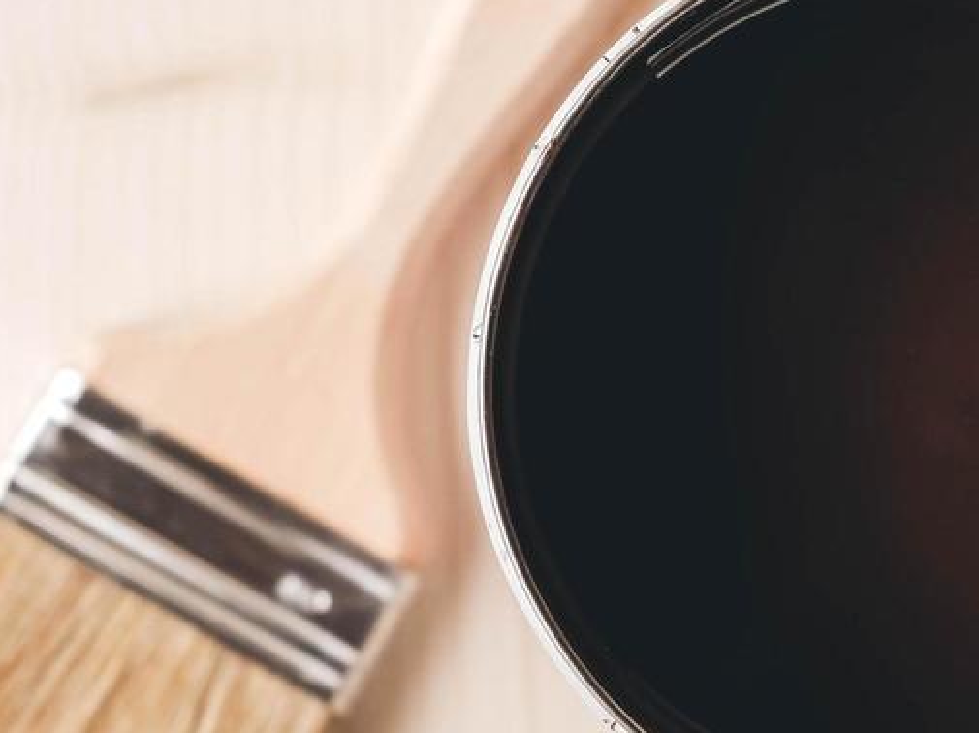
(1) Checking: how far is the flat brush head near column 138, row 644 from my camera right now? Answer in a sentence.
Solution: The image puts the flat brush head near column 138, row 644 at a depth of 47.1 centimetres.
(2) How far off is the wooden brush handle near column 450, row 128 from whoever took this picture? Answer in a sentence.
Solution: The estimated depth of the wooden brush handle near column 450, row 128 from the camera is 46.8 centimetres.
(3) What's the depth of the metal ferrule near column 200, row 541 in this frame? Answer in a sentence.
Solution: The metal ferrule near column 200, row 541 lies at roughly 47.0 centimetres from the camera.
(4) Determine whether the point at column 652, row 510 is positioned farther from the camera than the paint brush near column 268, row 429.
Solution: no
(5) How far off is the flat brush head near column 138, row 644 from the wooden brush handle near column 450, row 128? Answer in a sentence.
Solution: The Euclidean distance from the wooden brush handle near column 450, row 128 to the flat brush head near column 138, row 644 measures 10.0 centimetres.
